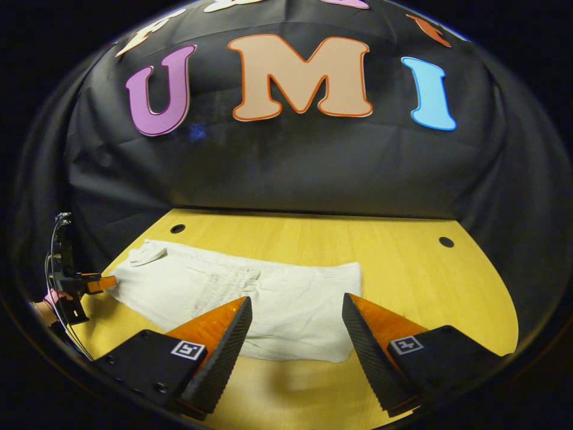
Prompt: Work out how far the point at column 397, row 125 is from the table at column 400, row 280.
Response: 19.0 in.

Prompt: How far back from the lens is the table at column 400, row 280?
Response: 15.0 in.

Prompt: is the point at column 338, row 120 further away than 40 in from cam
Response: No.

